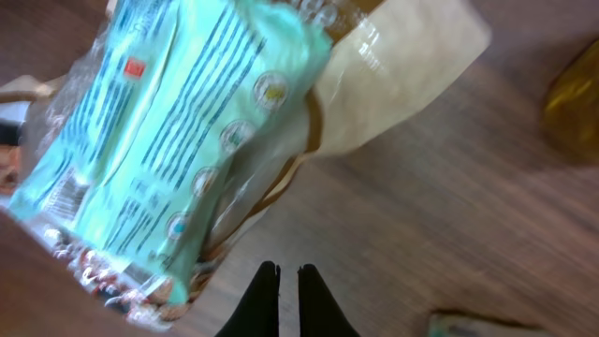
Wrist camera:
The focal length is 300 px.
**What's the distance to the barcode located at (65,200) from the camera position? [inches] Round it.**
5 in

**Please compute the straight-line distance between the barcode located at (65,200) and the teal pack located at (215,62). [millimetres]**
82 mm

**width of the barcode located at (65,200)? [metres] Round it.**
0.01 m

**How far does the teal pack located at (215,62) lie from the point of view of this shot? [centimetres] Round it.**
10 cm

